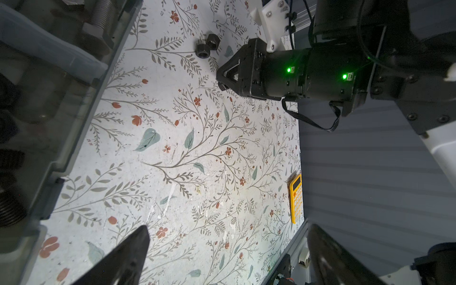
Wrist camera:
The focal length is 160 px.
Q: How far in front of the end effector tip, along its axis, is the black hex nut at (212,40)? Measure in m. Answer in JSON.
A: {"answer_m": 0.245}
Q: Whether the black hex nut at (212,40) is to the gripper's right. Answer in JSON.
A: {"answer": false}
